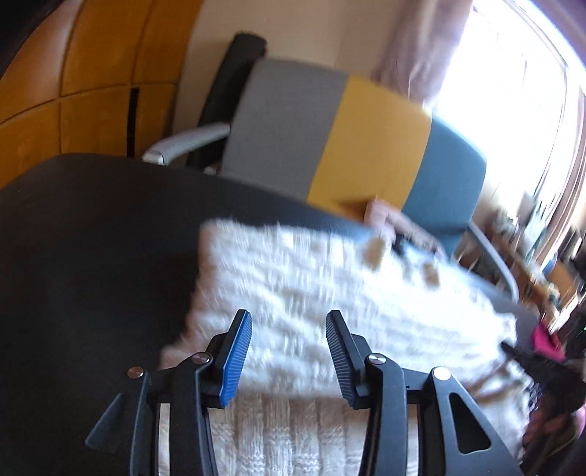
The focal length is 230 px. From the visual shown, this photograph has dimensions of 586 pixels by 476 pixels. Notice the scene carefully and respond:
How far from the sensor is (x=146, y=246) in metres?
0.203

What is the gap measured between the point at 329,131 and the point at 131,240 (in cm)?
81.0

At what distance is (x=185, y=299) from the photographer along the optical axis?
0.175 meters

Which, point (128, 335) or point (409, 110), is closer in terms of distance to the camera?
point (128, 335)

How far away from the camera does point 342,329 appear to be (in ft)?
0.318

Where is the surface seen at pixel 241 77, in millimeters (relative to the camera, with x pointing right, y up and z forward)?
(-210, 790, 781)

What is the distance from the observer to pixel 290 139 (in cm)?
82.5

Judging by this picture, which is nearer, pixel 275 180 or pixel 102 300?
pixel 102 300

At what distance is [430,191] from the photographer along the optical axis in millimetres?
807

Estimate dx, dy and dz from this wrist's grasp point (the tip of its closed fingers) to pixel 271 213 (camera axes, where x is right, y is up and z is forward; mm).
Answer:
(-23, 88, 181)

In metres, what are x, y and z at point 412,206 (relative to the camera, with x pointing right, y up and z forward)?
(0.534, 0.195, 0.851)

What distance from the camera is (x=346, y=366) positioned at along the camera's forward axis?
0.258 ft

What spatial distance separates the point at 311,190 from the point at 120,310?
2.776ft

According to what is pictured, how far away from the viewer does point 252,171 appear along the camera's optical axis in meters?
0.904

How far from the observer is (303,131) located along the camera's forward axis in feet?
2.634

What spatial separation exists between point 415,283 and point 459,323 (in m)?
0.097

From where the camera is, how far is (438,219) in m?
0.851

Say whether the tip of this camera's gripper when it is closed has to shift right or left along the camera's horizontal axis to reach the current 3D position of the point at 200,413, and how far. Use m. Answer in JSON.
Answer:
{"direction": "left", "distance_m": 0.026}

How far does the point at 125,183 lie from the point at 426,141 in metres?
1.001

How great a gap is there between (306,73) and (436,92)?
0.598 meters

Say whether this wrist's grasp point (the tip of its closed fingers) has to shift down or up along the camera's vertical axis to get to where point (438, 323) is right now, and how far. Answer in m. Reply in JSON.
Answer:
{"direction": "down", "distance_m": 0.057}

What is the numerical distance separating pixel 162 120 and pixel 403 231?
1.349m

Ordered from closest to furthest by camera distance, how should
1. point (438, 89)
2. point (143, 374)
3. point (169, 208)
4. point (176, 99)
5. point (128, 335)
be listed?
1. point (143, 374)
2. point (128, 335)
3. point (169, 208)
4. point (438, 89)
5. point (176, 99)

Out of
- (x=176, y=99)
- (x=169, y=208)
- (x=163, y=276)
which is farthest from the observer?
(x=176, y=99)

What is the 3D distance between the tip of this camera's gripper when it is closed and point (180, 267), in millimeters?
125

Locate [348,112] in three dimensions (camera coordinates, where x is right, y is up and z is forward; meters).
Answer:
(0.234, 0.542, 0.739)

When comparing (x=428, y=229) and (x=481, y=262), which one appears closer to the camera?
(x=428, y=229)
